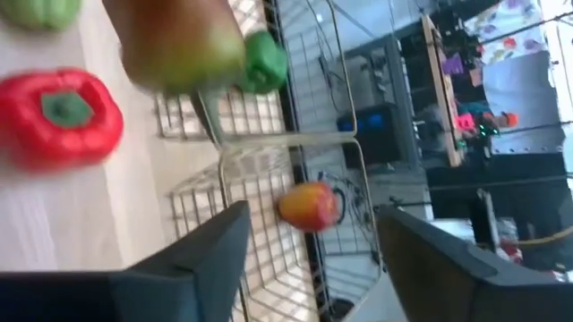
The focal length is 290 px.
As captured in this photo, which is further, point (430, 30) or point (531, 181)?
point (531, 181)

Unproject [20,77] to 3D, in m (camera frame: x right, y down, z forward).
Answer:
(-0.171, -0.054, 0.183)

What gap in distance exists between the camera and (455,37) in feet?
8.68

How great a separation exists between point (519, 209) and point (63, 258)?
3.34 m

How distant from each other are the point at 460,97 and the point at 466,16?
105.8 cm

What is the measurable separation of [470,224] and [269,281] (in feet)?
9.14

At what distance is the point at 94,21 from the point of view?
0.936 ft

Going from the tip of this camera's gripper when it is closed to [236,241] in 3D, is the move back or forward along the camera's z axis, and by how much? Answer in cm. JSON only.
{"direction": "back", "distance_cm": 2.3}

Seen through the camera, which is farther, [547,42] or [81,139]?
[547,42]

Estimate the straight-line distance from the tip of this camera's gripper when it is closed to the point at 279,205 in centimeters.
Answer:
34.7

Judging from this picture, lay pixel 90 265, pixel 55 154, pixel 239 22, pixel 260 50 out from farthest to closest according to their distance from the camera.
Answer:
1. pixel 239 22
2. pixel 260 50
3. pixel 90 265
4. pixel 55 154

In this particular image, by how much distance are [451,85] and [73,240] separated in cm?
301.5

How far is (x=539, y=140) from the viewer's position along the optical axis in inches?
120.94

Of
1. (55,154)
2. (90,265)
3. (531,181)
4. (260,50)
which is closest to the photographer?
(55,154)

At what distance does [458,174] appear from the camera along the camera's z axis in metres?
2.85

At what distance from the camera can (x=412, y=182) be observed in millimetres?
3079

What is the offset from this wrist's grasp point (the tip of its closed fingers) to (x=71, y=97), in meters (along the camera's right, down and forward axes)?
(-0.161, -0.063, 0.089)

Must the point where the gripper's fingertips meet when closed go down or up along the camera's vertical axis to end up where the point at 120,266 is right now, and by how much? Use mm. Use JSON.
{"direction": "down", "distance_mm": 80}

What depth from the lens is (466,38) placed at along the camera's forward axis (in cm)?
262.1

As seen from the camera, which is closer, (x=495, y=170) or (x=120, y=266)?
(x=120, y=266)

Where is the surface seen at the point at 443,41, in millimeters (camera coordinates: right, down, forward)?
(1397, -1086, 2586)

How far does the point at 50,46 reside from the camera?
0.25 meters

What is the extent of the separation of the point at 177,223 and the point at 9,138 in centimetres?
17.4

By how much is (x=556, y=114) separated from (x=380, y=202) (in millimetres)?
2264

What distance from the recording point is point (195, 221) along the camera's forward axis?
0.34 metres

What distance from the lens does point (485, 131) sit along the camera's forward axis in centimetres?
255.5

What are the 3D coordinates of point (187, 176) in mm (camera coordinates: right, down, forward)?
(-119, 17, 344)
